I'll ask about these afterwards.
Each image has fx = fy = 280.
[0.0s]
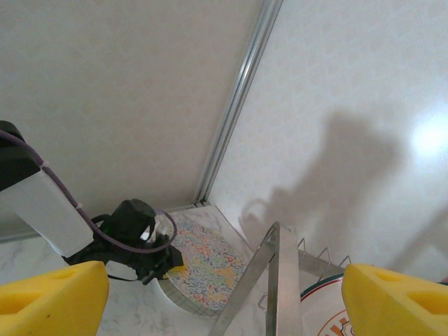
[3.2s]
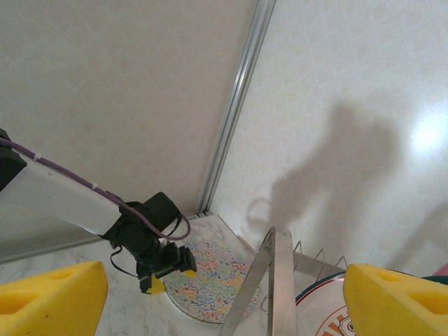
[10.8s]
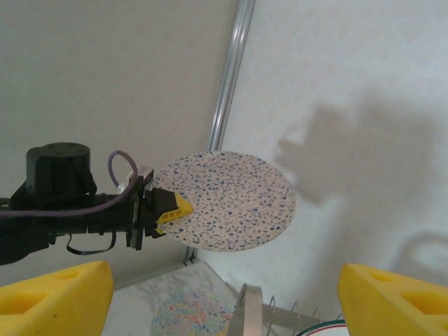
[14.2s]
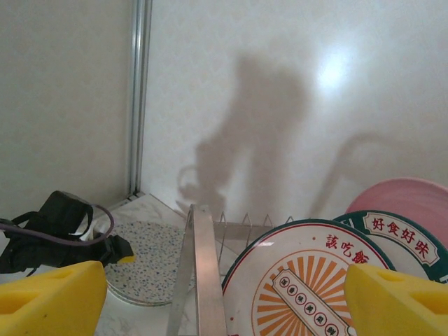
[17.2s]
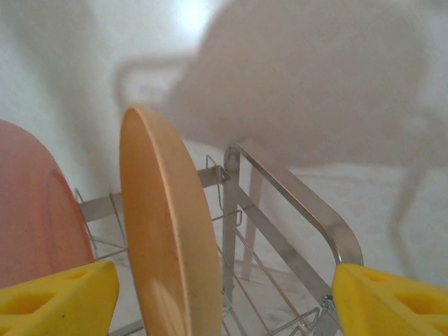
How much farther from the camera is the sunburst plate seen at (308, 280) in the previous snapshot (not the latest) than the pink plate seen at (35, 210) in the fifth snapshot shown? 13.6 cm
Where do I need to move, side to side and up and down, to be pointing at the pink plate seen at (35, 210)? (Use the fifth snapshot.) Left 9.1 cm, up 0.0 cm
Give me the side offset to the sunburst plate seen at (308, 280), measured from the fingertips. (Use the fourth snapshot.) Right 8.0 cm
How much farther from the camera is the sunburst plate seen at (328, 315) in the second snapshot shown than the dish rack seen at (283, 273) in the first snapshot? 6.0 cm
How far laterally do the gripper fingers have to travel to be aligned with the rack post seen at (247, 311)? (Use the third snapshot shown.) Right 2.2 cm
